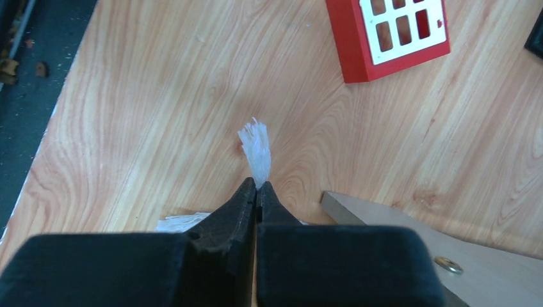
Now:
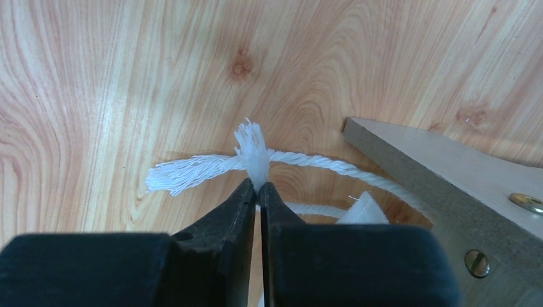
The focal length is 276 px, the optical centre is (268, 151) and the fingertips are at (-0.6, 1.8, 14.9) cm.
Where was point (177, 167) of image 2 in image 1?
[182, 221]
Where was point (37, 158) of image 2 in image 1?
[67, 203]
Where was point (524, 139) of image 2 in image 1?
[470, 220]
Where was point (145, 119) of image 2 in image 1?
[163, 179]
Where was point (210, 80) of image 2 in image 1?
[218, 153]
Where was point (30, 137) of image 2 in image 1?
[67, 185]
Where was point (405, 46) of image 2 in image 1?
[369, 140]
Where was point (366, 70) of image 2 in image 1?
[340, 155]
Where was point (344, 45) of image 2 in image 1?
[323, 136]
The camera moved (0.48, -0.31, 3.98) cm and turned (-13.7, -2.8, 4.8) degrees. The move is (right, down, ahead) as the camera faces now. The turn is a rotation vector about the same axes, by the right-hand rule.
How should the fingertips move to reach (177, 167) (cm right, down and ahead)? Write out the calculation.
Match in image 1: (182, 221)
Lens distortion: small
Corrected for the turn = (182, 221) rotated by (13.7, 2.8, -4.8) degrees = (202, 159)
Shift in x = 202 − 177 = 25 px
Pixels from centre = 202 − 268 = -66 px
Depth = (focal length × move right − pixels from centre × move ahead) / shift = (276 × 0.48 − (-66) × 3.98) / 25 = (132.48 − (-262.68)) / 25 = 395.16 / 25 = 15.8 cm
Right of the camera = (x − centre x) × depth / focal length = (177 − 268) × 15.8 / 276 = -5.2 cm
Down from the camera = (y − centre y) × depth / focal length = (167 − 151) × 15.8 / 276 = 0.9 cm
From the fingertips = (right, down, depth) − fingertips = (-5.2, 0.9, 15.8) − (-0.6, 1.8, 14.9) = (-4.6, -0.9, 0.9) cm
Between the fingers? maybe
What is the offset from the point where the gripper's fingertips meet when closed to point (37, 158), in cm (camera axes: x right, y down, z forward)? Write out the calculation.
Match in image 1: (67, 203)
Lens distortion: small
Corrected for the turn = (67, 203) rotated by (13.7, 2.8, -4.8) degrees = (93, 151)
Shift in x = 93 − 37 = 56 px
Pixels from centre = 93 − 268 = -175 px
Depth = (focal length × move right − pixels from centre × move ahead) / shift = (276 × 0.48 − (-175) × 3.98) / 56 = (132.48 − (-696.5)) / 56 = 828.98 / 56 = 14.8 cm
Right of the camera ≈ -12.6 cm
Down from the camera ≈ 0.4 cm
From the fingertips = (right, down, depth) − fingertips = (-12.6, 0.4, 14.8) − (-0.6, 1.8, 14.9) = (-12.0, -1.4, -0.1) cm
Between the fingers? no
